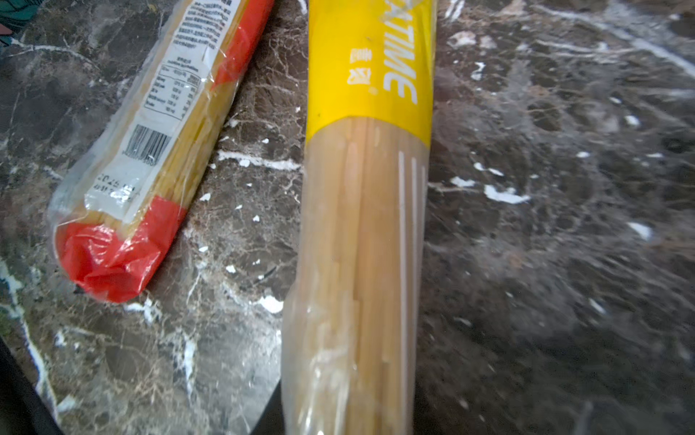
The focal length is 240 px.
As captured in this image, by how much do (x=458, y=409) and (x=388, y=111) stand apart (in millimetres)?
126

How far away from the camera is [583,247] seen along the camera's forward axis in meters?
0.117

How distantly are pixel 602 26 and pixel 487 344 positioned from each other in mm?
181

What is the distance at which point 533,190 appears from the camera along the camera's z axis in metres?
0.128

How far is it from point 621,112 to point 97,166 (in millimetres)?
303

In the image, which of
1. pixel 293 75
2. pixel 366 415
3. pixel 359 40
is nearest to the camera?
pixel 366 415

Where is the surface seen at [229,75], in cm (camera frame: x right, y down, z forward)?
(-8.0, -9.7, 16.8)

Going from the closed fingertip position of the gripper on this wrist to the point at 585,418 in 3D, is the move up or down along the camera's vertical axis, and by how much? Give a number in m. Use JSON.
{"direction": "down", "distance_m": 0.026}

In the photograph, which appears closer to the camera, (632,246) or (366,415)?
(366,415)

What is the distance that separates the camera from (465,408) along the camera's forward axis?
112 mm

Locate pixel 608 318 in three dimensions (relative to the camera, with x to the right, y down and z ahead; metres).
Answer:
(0.118, 0.039, 0.108)

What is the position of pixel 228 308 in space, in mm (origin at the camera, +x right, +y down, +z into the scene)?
(-71, 48, 150)

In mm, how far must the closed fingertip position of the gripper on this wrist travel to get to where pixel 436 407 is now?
57

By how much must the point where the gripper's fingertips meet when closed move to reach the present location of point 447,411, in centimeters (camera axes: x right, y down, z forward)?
(4.9, 3.1, 1.9)

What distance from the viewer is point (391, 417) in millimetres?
62

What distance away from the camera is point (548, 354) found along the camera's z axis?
0.110 m

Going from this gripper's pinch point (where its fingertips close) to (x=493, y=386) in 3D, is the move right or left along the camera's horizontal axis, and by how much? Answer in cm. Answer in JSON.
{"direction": "right", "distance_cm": 6.9}

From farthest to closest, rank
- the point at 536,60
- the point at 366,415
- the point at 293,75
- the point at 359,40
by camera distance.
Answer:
the point at 293,75 > the point at 536,60 > the point at 359,40 > the point at 366,415

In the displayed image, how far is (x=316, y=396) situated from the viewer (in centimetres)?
6.1

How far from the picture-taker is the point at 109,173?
152 mm

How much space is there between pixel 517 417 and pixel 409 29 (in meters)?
0.170

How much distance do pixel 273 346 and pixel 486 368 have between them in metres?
0.109

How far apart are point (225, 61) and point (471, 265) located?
0.193m

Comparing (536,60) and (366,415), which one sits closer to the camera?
(366,415)

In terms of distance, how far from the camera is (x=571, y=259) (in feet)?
0.383

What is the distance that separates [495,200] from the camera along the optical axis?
0.428ft

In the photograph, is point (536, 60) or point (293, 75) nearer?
point (536, 60)
